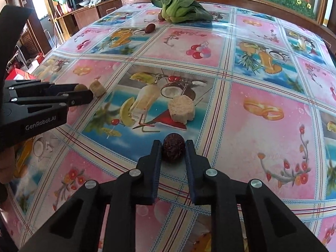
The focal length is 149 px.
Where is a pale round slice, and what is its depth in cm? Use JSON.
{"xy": [181, 108], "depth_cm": 13.6}
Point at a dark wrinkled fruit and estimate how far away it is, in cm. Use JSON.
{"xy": [173, 147], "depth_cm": 11.6}
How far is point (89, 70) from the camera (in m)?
0.22
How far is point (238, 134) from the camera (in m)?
0.13
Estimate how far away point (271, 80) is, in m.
0.18
